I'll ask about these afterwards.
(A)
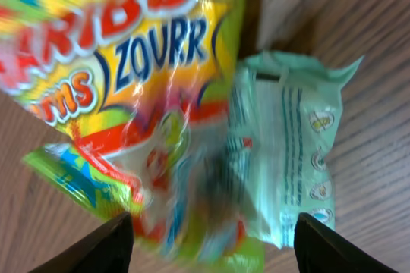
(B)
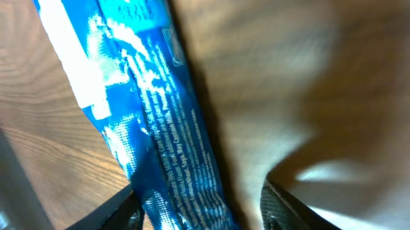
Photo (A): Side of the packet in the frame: right.
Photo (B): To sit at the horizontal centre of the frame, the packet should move right.
